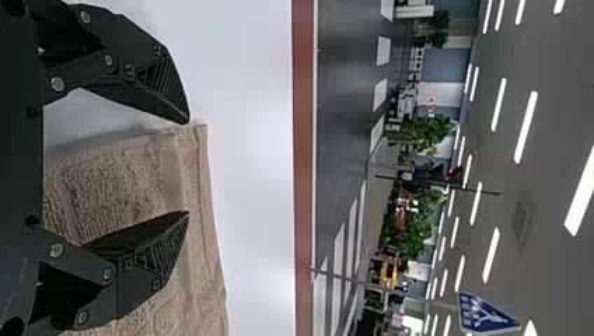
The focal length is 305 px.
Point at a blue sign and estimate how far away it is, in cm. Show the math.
Position in the image: (483, 317)
Edges: (460, 314), (509, 314)
Apparent size = 509 - 460 = 49 px
Actual size ≈ 41.8 cm
Distance from the camera = focal length × actual size / apparent size = 305 × 41.8 / 49 = 260.2 cm
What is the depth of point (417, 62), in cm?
1334.4
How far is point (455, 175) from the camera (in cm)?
601.0
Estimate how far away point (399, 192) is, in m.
13.770
